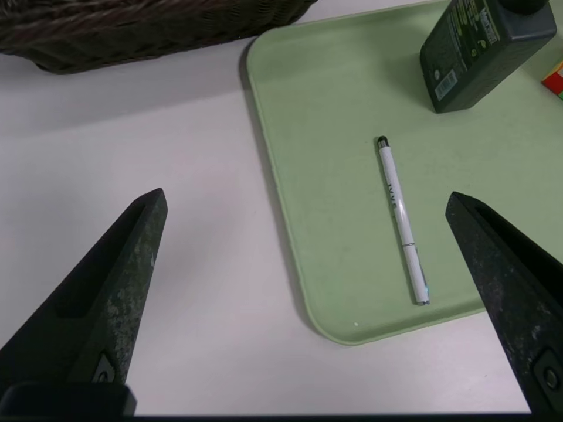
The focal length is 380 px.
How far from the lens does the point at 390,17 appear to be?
346mm

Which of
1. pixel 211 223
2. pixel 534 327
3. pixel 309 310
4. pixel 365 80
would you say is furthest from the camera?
pixel 365 80

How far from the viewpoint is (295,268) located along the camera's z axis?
29.1cm

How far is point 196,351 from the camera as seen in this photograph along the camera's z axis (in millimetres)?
280

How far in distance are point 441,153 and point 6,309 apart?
0.368 m

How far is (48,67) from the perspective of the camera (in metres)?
0.299

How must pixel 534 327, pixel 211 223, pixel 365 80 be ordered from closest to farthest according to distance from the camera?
pixel 534 327
pixel 211 223
pixel 365 80

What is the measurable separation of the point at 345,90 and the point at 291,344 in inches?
8.52

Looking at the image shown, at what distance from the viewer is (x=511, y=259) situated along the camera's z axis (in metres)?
0.088

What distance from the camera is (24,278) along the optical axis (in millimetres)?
285

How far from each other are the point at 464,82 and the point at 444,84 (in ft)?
0.084

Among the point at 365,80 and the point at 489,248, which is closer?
the point at 489,248

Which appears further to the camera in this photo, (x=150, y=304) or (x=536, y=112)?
(x=536, y=112)

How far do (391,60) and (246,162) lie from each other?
0.527 feet

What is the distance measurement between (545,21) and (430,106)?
10.7 centimetres

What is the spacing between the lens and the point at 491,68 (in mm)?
261

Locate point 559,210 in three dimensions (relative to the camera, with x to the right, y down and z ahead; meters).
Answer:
(0.232, 0.000, 0.316)

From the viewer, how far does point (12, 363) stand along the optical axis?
0.064 meters

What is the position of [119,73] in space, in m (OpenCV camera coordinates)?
(-0.142, -0.120, 0.326)

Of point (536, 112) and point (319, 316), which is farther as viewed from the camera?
point (536, 112)

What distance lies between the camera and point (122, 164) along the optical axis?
308 millimetres

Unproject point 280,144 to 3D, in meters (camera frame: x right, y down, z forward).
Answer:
(-0.001, -0.055, 0.317)

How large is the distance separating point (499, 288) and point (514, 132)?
0.964 ft
